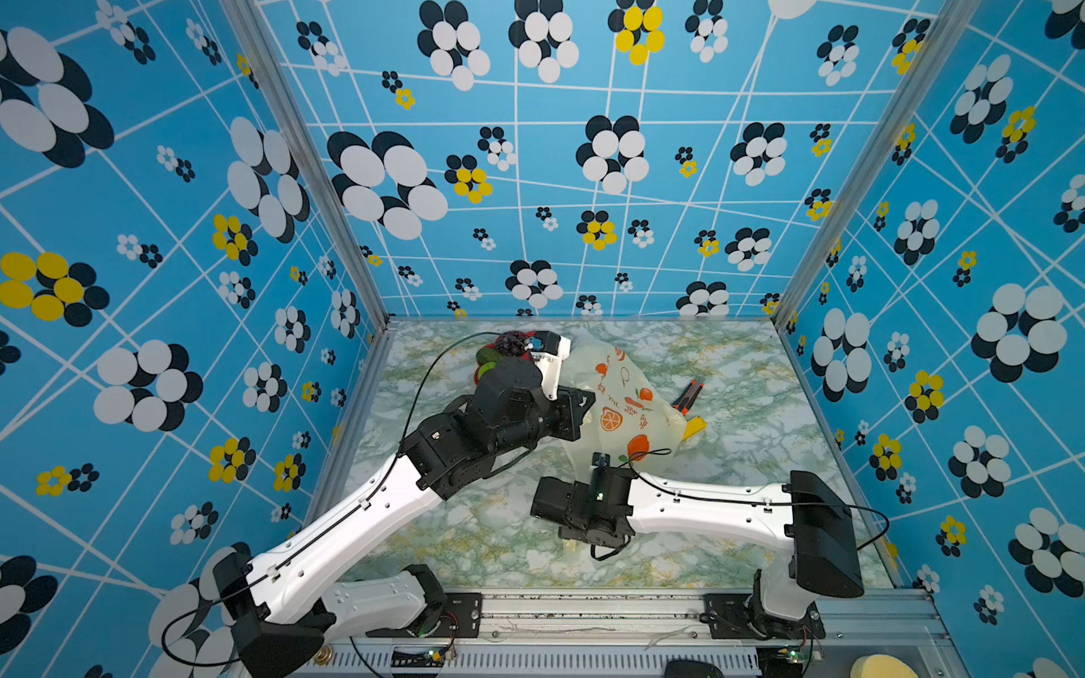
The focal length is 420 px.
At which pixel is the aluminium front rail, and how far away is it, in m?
(804, 630), 0.731 m
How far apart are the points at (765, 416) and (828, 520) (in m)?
0.585
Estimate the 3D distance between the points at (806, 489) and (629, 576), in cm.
46.8
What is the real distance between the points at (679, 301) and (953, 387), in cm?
64.1
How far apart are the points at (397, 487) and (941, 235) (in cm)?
98.7
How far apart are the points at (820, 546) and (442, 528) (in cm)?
68.5
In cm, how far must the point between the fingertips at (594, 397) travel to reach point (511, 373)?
21.4
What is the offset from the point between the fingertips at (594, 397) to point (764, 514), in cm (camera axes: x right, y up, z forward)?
16.3, -10.5, -20.2
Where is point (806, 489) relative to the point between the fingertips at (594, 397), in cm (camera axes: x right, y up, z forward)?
20.8, -7.8, -20.0
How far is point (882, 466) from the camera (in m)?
0.881
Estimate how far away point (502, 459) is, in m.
0.955
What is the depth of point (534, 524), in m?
0.859
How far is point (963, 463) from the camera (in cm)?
71.0
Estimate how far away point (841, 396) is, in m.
1.007
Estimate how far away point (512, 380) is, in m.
0.460
